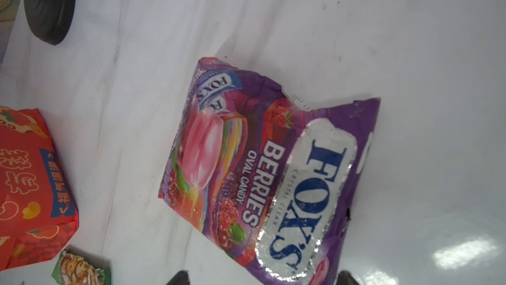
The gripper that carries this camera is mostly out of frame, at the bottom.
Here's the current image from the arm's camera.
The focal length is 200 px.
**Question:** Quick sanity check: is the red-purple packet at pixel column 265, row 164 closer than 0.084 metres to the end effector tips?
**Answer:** Yes

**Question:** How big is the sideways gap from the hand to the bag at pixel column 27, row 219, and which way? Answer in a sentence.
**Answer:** The lateral move that lines the hand up with the bag at pixel column 27, row 219 is 28.3 centimetres to the left.

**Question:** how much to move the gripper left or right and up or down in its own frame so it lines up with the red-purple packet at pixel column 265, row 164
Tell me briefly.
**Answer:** Go 0.4 centimetres to the right and 3.6 centimetres up.

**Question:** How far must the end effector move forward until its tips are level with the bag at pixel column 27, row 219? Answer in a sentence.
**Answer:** Along the tool axis, the bag at pixel column 27, row 219 sits beyond the tool tip by 13.7 centimetres.

